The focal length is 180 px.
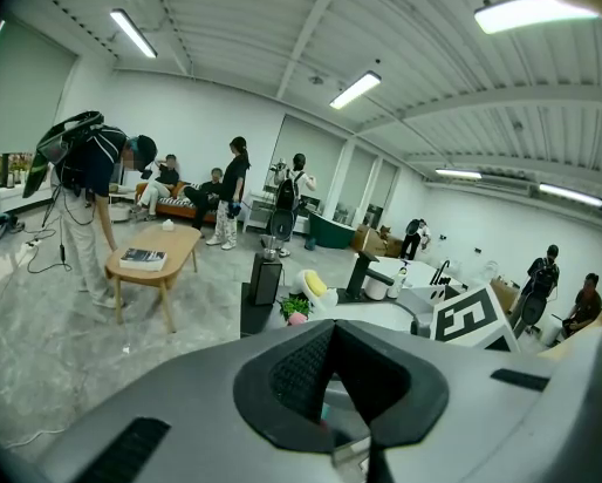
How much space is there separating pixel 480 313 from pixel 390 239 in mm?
4513

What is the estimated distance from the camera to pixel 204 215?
102.33 inches

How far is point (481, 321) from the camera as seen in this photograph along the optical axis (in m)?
0.084

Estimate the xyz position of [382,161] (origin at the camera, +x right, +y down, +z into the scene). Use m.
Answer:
(1.988, -2.027, 3.860)

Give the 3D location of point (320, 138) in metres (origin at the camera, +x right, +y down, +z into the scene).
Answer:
(0.364, -2.210, 3.455)

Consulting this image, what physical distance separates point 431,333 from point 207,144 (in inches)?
151.85

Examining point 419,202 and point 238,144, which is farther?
point 419,202

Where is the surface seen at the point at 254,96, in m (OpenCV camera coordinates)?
(-0.990, -2.774, 2.847)

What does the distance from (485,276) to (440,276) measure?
294.0 centimetres

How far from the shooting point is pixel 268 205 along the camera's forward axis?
3.280 meters

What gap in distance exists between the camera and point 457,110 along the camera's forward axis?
1333 millimetres

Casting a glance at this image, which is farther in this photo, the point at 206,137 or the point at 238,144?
the point at 206,137

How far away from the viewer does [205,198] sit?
2537 millimetres

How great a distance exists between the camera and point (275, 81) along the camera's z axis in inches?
96.97

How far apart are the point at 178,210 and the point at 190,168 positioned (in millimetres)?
896

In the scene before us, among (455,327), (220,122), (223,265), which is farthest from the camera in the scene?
(220,122)

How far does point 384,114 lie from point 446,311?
356.0cm

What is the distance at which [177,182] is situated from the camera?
286.3cm

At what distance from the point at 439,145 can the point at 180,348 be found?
4654 mm

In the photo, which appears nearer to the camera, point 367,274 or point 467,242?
point 367,274

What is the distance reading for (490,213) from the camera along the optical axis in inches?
105.02

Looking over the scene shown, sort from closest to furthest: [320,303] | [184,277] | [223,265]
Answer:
[320,303], [184,277], [223,265]

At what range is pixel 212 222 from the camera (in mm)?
3001
